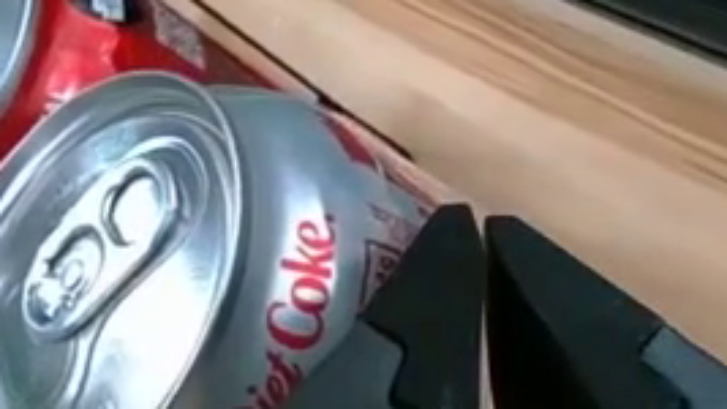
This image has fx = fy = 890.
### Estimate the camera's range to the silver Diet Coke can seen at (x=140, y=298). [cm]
10.3

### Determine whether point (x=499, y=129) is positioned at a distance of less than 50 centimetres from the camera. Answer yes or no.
yes

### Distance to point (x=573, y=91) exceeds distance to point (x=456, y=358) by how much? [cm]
20.1

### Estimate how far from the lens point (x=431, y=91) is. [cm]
30.7

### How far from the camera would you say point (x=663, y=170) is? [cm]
24.4

